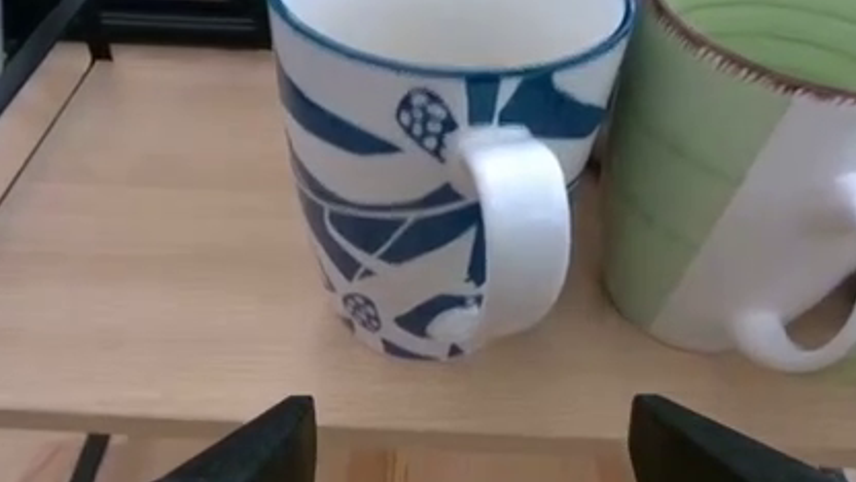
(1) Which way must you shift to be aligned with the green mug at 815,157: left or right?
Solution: Right
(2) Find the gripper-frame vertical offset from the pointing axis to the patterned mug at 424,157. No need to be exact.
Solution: Up by 3 cm
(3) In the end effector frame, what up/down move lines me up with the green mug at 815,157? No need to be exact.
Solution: Up by 3 cm
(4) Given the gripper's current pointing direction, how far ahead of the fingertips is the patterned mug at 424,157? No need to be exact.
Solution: 5 cm
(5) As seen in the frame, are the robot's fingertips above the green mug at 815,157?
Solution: No
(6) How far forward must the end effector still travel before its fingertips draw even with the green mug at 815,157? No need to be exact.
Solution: 5 cm
